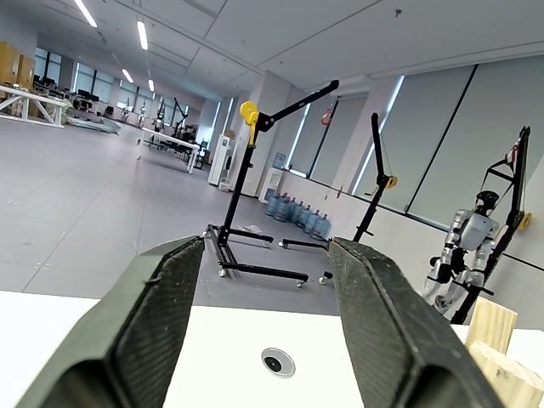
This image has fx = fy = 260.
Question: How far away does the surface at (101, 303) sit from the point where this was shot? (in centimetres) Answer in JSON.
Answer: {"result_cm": 6.2}

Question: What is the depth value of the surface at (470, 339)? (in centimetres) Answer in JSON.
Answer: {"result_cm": 29.0}

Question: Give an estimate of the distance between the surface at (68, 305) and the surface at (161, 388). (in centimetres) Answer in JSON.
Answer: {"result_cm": 42.0}

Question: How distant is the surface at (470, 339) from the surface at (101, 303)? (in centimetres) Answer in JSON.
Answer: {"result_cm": 36.6}

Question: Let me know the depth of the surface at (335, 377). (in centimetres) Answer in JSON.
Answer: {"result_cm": 42.9}

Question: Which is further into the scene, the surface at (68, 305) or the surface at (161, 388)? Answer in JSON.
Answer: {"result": "surface at (68, 305)"}

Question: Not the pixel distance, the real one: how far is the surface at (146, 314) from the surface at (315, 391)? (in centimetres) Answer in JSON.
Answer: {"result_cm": 41.3}

